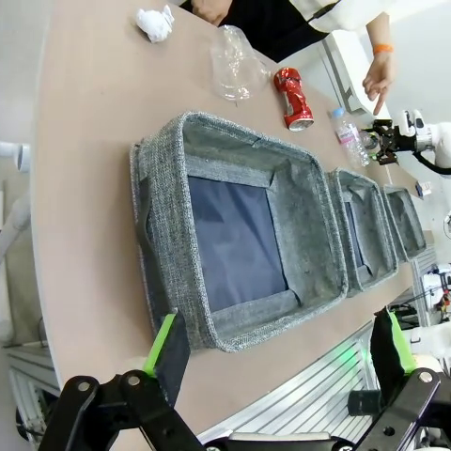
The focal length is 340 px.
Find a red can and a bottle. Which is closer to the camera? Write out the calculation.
Red can: at (288, 84), depth ≈ 63.3 cm
Bottle: at (347, 132), depth ≈ 85.5 cm
Compare the depths: 63.3 < 85.5
Closer to the camera: red can
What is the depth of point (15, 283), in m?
0.83
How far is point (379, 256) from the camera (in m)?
0.78
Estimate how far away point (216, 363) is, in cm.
36.5
